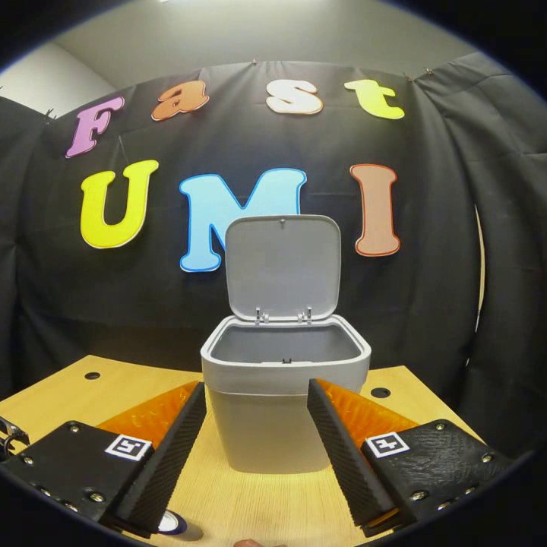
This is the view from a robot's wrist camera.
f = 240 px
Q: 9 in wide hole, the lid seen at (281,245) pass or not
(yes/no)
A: yes
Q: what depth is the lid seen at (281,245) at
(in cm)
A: roughly 37.9 cm
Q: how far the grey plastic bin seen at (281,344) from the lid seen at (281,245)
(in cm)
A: roughly 19.6 cm
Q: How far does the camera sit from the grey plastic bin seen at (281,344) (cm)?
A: roughly 41.7 cm
